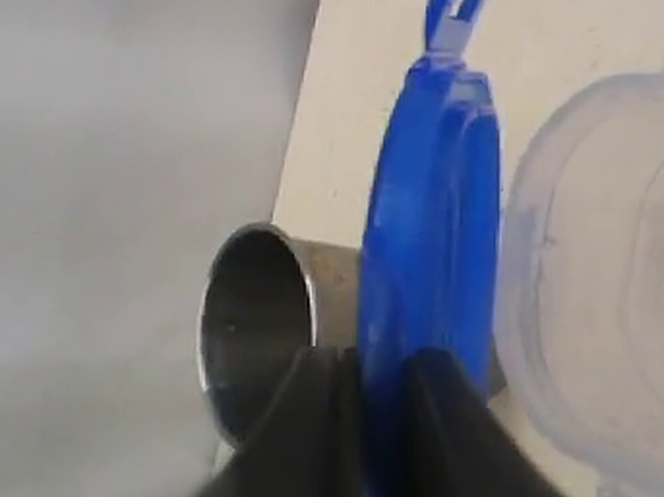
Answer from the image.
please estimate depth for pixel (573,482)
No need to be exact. 0.40 m
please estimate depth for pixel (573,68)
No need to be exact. 0.41 m
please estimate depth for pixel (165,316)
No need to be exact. 0.59 m
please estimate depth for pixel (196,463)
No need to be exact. 0.64 m
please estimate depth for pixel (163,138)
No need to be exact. 0.55 m
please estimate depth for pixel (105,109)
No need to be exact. 0.53 m
